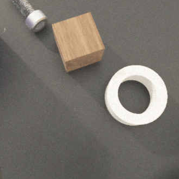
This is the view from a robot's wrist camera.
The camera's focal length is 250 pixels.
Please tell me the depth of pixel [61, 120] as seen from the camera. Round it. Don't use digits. eight inches
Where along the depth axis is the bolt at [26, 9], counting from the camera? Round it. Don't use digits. nine inches
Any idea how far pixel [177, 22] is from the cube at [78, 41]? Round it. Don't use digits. four inches
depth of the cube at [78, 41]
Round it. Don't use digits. eight inches
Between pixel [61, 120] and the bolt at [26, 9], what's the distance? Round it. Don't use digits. four inches
